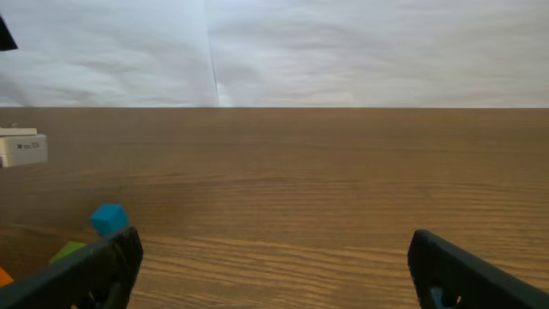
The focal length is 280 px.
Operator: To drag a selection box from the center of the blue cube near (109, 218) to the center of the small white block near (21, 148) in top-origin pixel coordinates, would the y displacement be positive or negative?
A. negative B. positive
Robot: A. negative
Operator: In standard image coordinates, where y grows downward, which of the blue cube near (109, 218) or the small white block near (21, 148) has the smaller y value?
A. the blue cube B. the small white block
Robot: B. the small white block
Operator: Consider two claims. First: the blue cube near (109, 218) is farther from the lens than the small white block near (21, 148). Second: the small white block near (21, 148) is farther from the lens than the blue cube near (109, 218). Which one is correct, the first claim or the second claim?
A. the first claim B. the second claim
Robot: A. the first claim
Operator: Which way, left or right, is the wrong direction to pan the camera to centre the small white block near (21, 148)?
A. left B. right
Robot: B. right
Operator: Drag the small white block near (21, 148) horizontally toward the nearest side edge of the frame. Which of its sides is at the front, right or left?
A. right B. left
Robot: B. left
